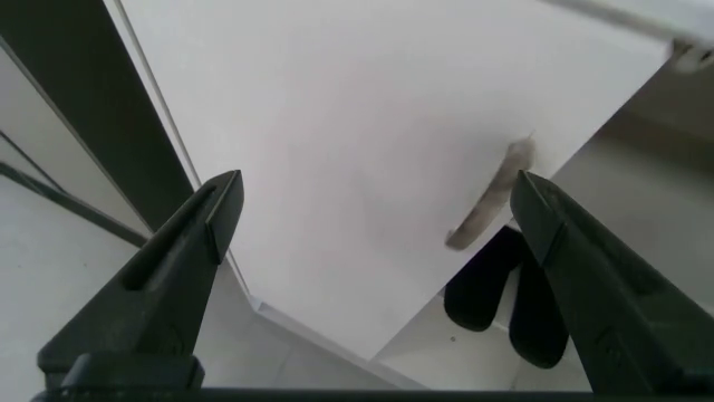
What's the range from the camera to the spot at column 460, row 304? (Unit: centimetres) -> 47.1 centimetres from the camera.
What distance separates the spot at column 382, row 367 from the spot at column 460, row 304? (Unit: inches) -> Around 9.6 inches, point to point.
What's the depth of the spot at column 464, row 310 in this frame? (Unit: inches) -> That's 18.4 inches.
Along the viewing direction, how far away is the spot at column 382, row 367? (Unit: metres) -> Looks like 0.634 metres.
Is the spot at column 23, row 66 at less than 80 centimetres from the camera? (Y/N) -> Y.
